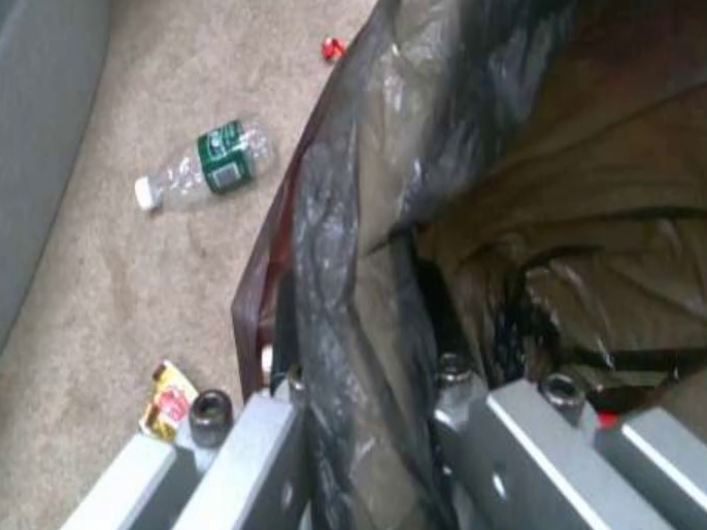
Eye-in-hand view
Q1. Of the small yellow-red packet at column 169, row 398 and the surface at column 69, row 300, which has the smaller depth?
A1. small yellow-red packet at column 169, row 398

Q2. How far into the scene is the surface at column 203, row 10, counting from the camera? Measure in inches. Roughly is fine. Number only.
A2. 35

Q3. How far apart, point to point, are the surface at column 21, row 126 and the small yellow-red packet at column 169, row 398? Measure in inches. Roughly is fine. Number only.
A3. 13

Q4. Has the surface at column 21, row 126 got more than 13 inches of space between it and the camera? True or false?
A4. true

